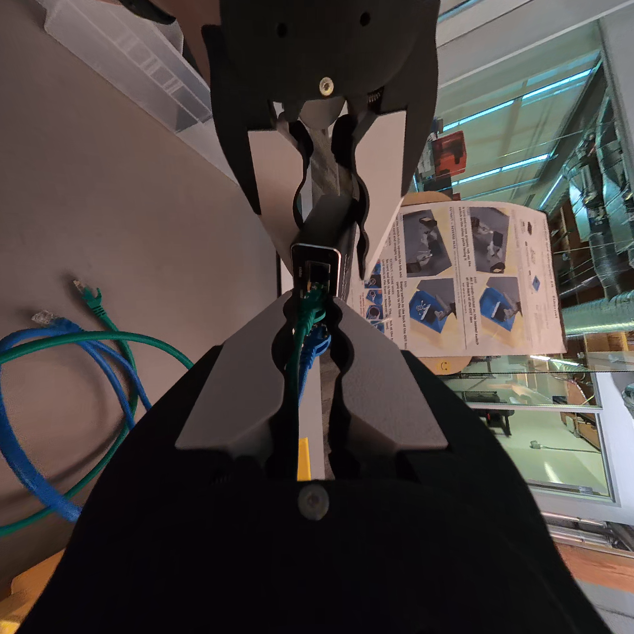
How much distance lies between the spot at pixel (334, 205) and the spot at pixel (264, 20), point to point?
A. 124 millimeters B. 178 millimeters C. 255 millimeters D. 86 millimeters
D
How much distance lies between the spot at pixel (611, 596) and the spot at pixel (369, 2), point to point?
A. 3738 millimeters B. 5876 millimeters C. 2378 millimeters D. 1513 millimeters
B
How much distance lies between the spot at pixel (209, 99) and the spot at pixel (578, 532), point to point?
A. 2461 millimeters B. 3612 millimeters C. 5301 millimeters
C
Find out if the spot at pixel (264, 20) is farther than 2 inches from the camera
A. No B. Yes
B
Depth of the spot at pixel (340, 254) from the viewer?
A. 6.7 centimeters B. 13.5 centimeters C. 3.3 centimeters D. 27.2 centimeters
B
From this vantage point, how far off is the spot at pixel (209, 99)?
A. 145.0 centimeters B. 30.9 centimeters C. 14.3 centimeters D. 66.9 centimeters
B
